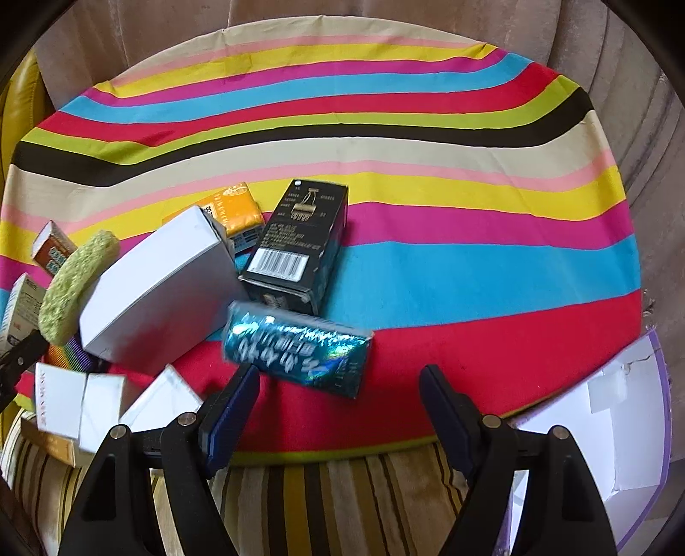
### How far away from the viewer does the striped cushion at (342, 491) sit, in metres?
Around 0.100 m.

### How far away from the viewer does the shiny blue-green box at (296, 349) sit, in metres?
Around 0.115 m.

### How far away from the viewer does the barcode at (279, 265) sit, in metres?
Around 0.126 m.

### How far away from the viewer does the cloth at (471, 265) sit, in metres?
Around 0.176 m.

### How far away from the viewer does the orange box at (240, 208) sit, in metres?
Around 0.163 m.

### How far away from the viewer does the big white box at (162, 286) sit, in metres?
Around 0.094 m.

